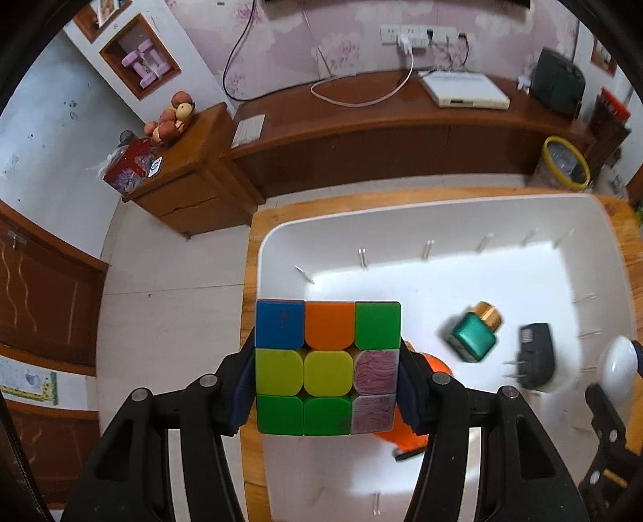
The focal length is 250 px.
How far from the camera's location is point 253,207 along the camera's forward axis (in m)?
1.095

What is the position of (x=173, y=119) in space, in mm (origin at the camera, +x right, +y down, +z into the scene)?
(-593, -592, 714)

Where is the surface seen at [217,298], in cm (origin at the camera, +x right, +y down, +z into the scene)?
(-47.3, 13.3, 103.6)

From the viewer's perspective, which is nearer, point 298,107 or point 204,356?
point 298,107

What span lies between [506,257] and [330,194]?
0.937 m

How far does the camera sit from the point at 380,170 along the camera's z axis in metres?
0.949

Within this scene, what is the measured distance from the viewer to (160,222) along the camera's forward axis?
4.402ft

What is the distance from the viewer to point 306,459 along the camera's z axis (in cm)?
16.6

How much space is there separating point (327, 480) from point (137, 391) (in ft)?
0.645

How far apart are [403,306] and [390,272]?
0.109 feet

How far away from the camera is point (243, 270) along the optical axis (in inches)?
41.37

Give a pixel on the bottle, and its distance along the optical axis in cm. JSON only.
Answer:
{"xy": [474, 337], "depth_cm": 15.3}

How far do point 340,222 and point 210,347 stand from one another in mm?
1013

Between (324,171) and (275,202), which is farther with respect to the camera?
(275,202)

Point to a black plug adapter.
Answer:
(534, 355)

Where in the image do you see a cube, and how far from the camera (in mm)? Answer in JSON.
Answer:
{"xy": [328, 368], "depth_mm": 85}

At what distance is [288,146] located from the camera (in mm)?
819

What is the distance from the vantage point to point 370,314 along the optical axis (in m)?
0.088

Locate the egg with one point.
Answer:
(620, 368)

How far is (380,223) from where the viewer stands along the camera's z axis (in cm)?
16.7

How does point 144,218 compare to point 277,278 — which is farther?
point 144,218
